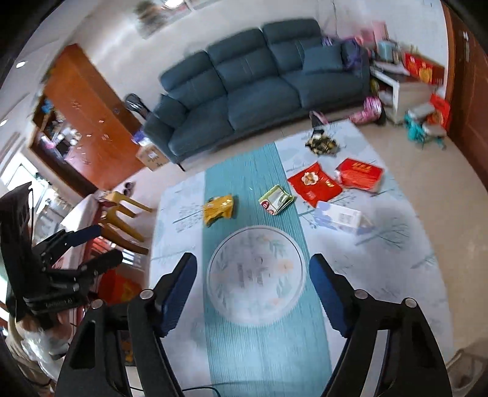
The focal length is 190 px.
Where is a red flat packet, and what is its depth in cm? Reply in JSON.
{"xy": [314, 183], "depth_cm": 40.9}
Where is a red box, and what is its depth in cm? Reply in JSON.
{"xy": [360, 176], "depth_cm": 31.9}
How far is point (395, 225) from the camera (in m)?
0.293
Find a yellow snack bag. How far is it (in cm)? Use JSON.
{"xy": [219, 210], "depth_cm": 44.8}
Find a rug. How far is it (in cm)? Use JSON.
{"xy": [381, 268], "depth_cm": 26.9}
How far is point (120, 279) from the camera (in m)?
1.074
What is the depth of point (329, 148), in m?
0.405
